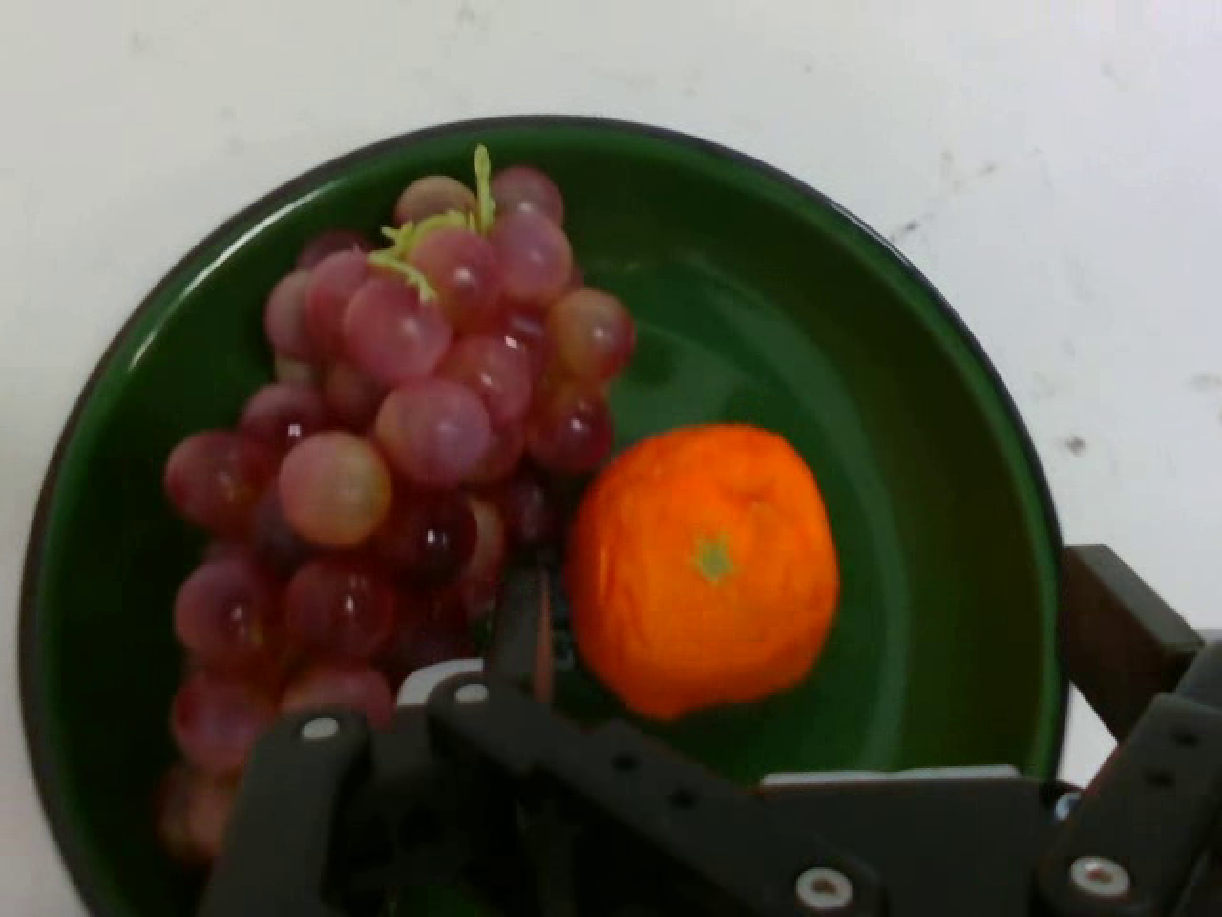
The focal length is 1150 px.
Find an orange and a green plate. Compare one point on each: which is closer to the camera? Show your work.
Orange: pixel (701, 574), depth ≈ 23.0 cm
Green plate: pixel (787, 323), depth ≈ 29.1 cm
Comparison: 23.0 < 29.1
Closer to the camera: orange
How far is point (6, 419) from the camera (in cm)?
28.3
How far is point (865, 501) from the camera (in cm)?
28.4
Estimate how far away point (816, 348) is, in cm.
29.0
